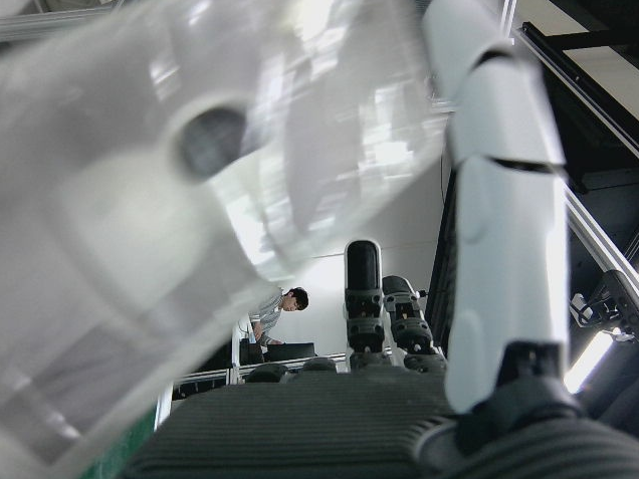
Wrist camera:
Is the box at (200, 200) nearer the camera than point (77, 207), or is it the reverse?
Closer: point (77, 207)
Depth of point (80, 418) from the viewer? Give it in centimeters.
I'd estimate 14.2 cm.
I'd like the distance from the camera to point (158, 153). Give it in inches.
About 5.5 in from the camera.
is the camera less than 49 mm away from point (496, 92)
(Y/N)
N
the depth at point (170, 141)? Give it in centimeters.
That's 14.0 cm.
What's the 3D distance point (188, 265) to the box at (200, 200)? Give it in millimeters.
My estimate is 21 mm.
